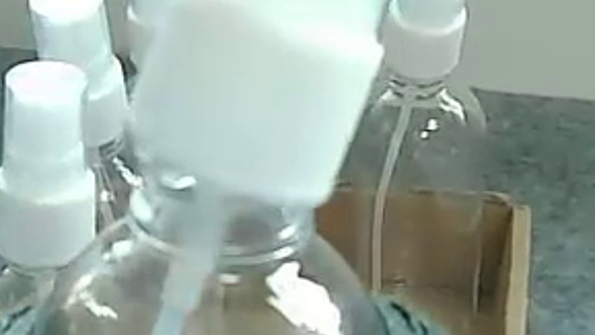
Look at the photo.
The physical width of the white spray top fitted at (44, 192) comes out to 1.7 cm.
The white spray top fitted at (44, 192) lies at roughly 19.6 cm from the camera.
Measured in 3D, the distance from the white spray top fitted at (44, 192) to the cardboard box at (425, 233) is 16.1 cm.
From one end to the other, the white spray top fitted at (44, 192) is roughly 4.5 cm.
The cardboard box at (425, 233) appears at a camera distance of 31.7 cm.
